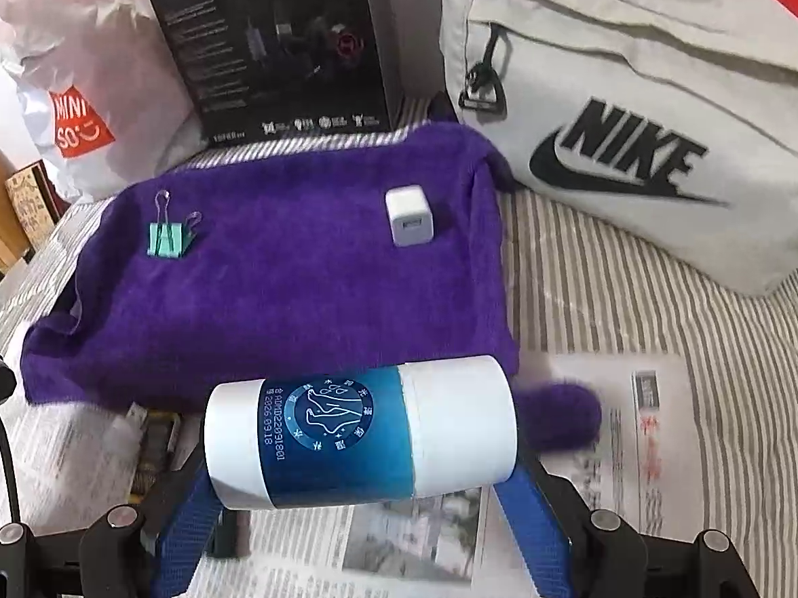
Query: If two balls were rolled at equal speed straight from the camera, one to the white charger and one to the bottle located at (407, 431), which object would be hit first, the bottle located at (407, 431) or the white charger?
Result: The bottle
Query: Would an on-camera flash light the white charger more strongly than the bottle located at (407, 431)?
Result: No
